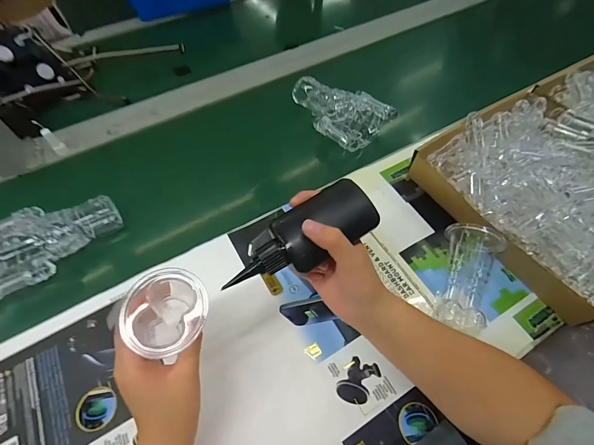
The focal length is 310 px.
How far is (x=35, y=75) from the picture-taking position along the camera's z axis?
0.624 meters

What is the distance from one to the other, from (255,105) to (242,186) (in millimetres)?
174

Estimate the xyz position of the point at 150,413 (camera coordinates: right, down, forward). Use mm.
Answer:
(-121, 157, 258)

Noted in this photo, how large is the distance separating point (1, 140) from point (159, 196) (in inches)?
10.18

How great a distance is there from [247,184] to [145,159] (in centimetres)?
20.7

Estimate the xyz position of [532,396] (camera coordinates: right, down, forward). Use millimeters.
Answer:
(224, 166, 299)

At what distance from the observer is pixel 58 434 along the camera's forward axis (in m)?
0.339

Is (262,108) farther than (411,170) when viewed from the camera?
Yes

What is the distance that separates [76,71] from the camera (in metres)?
0.689

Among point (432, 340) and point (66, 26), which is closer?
point (432, 340)

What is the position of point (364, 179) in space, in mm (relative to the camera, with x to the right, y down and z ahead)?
(111, -71, 520)

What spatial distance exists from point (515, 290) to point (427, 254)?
0.121 m

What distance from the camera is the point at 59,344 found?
0.387m

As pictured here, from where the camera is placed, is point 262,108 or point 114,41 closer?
point 262,108

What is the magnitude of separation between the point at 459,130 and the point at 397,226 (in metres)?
0.193

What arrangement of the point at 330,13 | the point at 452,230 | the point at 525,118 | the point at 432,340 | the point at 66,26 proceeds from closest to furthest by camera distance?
1. the point at 432,340
2. the point at 452,230
3. the point at 525,118
4. the point at 66,26
5. the point at 330,13

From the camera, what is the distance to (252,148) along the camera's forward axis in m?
0.679

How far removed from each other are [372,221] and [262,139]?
0.452 metres

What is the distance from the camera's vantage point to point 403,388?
35.9 cm

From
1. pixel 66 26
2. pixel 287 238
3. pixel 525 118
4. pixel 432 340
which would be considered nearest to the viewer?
pixel 287 238

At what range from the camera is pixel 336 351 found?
380 mm

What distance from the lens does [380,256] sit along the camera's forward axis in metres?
0.450

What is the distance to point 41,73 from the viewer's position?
0.624 metres
